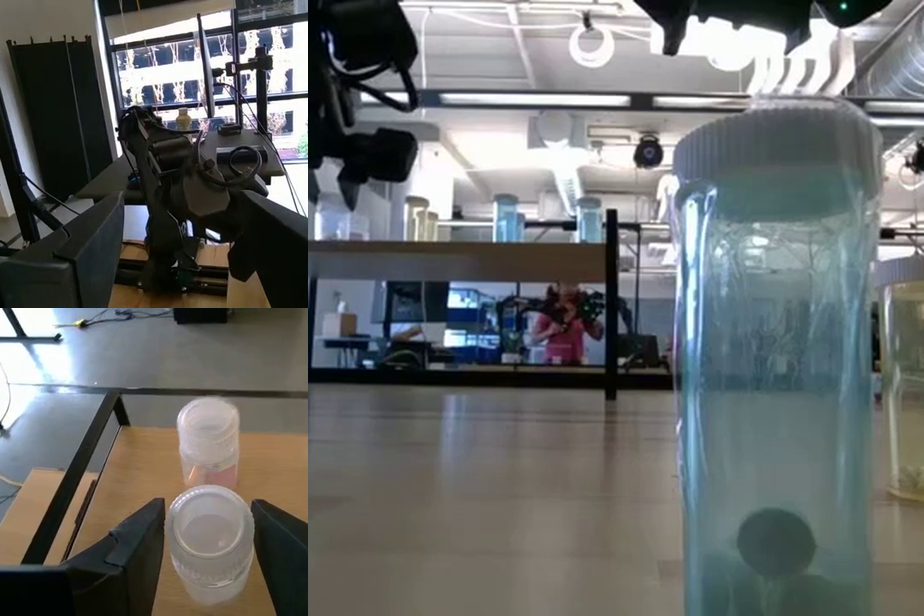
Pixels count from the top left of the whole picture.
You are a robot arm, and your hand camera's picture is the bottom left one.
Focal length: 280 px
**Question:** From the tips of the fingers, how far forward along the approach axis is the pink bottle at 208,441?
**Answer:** about 35 mm

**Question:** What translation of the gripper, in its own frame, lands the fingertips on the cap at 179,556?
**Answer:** left by 13 mm, then down by 9 mm, then back by 16 mm

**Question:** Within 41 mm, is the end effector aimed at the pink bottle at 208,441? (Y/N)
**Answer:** Y

